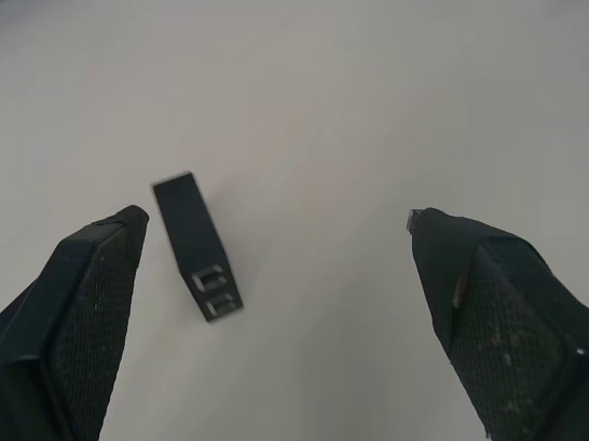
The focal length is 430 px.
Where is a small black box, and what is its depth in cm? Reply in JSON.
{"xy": [196, 245], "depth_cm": 15.6}
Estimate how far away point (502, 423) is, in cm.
6.5
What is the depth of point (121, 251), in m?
0.085
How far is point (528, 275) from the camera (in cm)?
6.4
